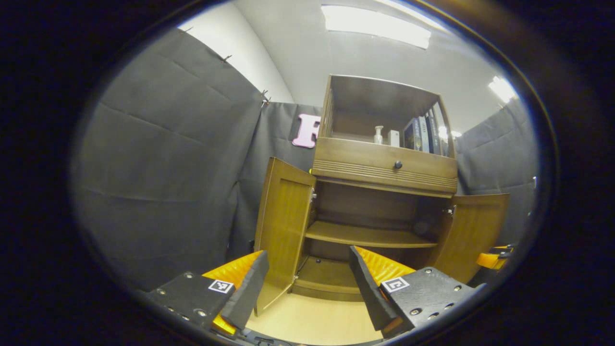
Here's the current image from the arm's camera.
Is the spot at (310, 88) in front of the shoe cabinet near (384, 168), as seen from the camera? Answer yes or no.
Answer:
no
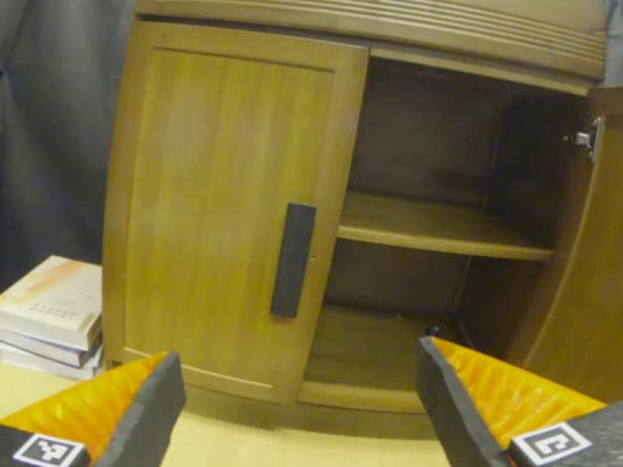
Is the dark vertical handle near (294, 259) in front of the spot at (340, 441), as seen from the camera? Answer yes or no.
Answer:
yes
